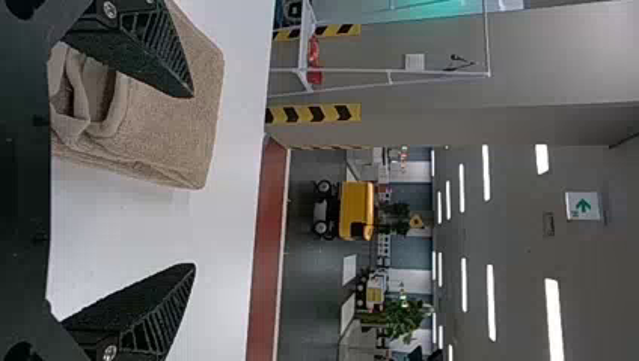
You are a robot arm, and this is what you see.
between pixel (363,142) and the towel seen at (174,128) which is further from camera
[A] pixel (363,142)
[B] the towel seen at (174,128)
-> A
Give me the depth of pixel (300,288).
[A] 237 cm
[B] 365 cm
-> B
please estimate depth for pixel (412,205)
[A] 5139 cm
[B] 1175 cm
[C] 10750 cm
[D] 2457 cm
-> B
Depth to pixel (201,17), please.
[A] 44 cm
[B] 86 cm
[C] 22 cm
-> A
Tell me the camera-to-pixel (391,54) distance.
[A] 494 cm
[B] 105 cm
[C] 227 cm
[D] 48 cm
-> C
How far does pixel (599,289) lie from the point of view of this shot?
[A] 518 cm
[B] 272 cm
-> B
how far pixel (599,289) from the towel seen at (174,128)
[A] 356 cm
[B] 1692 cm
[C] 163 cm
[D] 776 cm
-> A
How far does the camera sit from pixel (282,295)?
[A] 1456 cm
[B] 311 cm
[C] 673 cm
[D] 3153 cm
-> B
